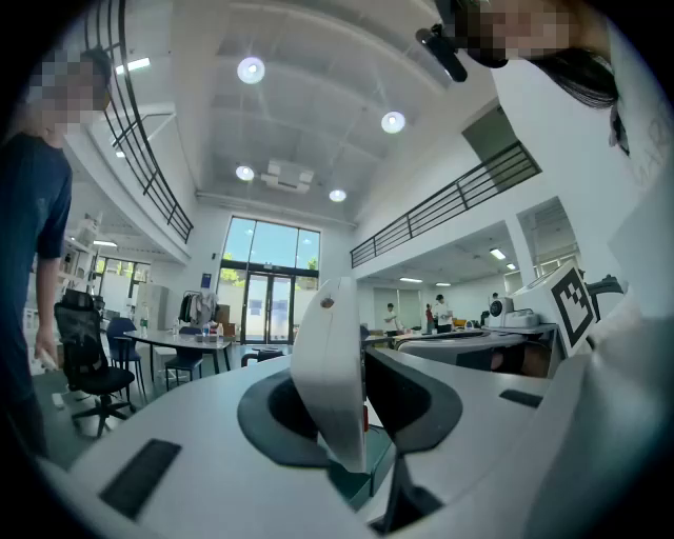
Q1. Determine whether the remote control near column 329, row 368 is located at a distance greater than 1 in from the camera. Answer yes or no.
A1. Yes.

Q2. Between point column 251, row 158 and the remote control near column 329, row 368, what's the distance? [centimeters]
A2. 568.1 cm.

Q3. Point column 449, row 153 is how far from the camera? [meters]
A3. 2.797 m.

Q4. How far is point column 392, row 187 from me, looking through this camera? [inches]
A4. 170.8 in.

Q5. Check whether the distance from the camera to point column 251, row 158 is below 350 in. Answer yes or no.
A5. Yes.

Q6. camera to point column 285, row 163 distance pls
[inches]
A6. 153.3 in.

